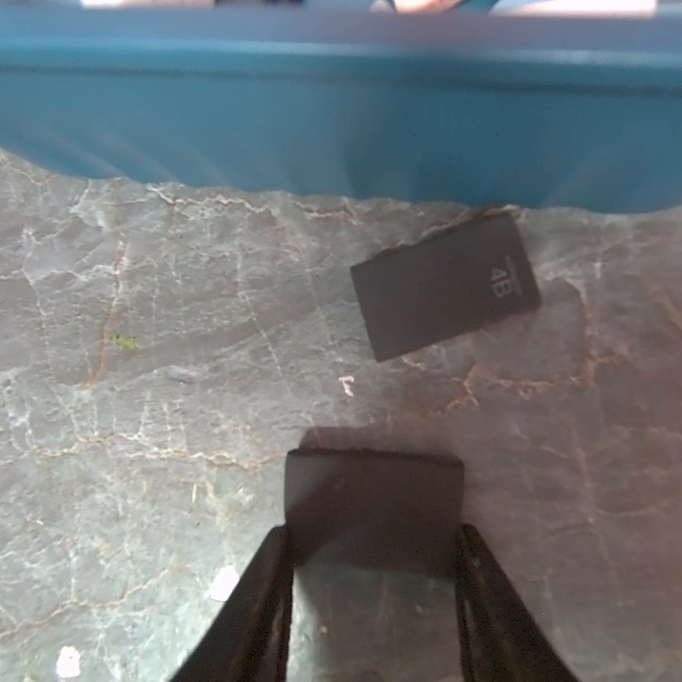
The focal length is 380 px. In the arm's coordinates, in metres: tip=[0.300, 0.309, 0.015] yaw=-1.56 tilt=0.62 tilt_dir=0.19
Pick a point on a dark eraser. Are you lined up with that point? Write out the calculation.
Dark eraser: pixel (436, 290)
Going straight down, the gripper lands at: (376, 552)
Error right in the picture ≈ 0.016 m
Error up in the picture ≈ 0.062 m
Picture right, in the arm's axes = (cos(yaw), sin(yaw)) = (cos(-1.56), sin(-1.56)) = (0.011, -1.000)
Picture up, in the arm's axes = (-sin(yaw), cos(yaw)) = (1.000, 0.011)
Move = error right × picture right + error up × picture up = 0.016 × (0.011, -1.000) + 0.062 × (1.000, 0.011) = (0.062, -0.015) m
New position = tip + move = (0.300, 0.309) + (0.062, -0.015) = (0.362, 0.294) m
Length of the move = √(0.062² + (-0.015)²) = 0.064 m
Lined up (within 0.02 m)? 0.064 ≥ 0.02, so no
